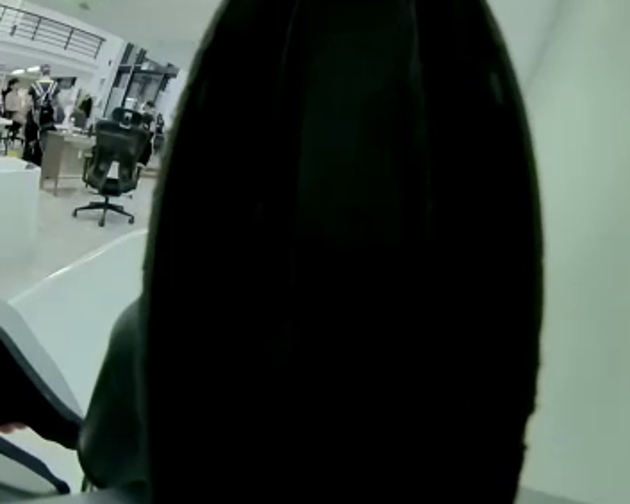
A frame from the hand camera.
estimated depth of point x=132, y=118 = 2.38 metres
distance camera to point x=107, y=170 = 2.39 metres
depth of point x=95, y=256 = 0.76 metres
d(point x=95, y=256, point x=132, y=118) = 2.37 metres
range to point x=107, y=304 = 0.75 metres
